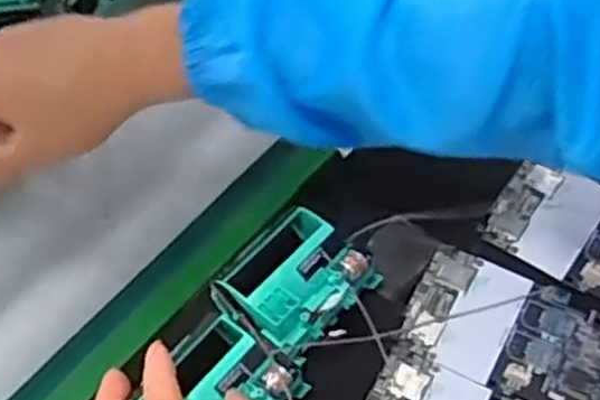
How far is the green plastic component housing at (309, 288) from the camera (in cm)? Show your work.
Edges: (264, 337), (359, 251)
Physical size ≈ 6.6 cm
Size in the image = sqrt((359 - 264)^2 + (337 - 251)^2) = 128 px
Focal length ≈ 810 px
Distance from the camera = focal length * physical size / size in the image = 810 * 6.6 / 128 = 41.8 cm
